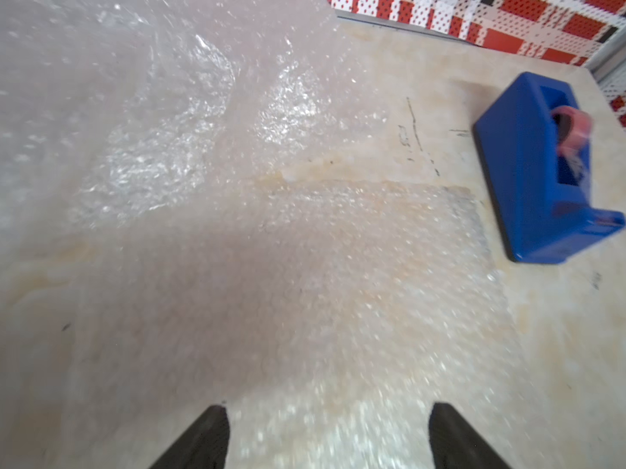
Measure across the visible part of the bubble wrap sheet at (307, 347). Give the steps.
Real size: about 30.3 cm
Endpoints: (76, 347), (519, 347)
Apparent size = 519 - 76 = 443 px
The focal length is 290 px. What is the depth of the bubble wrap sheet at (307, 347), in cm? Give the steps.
Depth = focal length * real size / apparent size = 290 * 30.3 / 443 = 19.8 cm
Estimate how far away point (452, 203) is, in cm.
27.1
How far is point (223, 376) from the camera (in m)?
0.170
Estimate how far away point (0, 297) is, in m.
0.153
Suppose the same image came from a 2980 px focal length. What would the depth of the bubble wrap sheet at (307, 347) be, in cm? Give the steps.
Depth = focal length * real size / apparent size = 2980 * 30.3 / 443 = 203.8 cm
